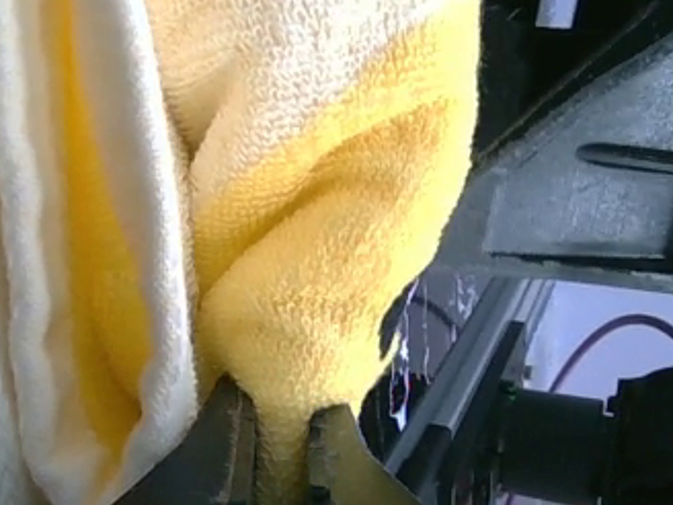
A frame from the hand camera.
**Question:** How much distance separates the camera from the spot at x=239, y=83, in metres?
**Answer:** 0.125 m

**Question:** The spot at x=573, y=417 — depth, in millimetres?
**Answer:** 448 mm

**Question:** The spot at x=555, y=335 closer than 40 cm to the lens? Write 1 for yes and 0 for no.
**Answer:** 0

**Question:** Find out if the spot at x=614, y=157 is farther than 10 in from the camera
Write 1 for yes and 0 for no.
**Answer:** 0

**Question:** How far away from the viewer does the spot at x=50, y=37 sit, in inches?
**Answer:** 4.6 in

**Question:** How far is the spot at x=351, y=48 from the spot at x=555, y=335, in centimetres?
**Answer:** 64.8 cm

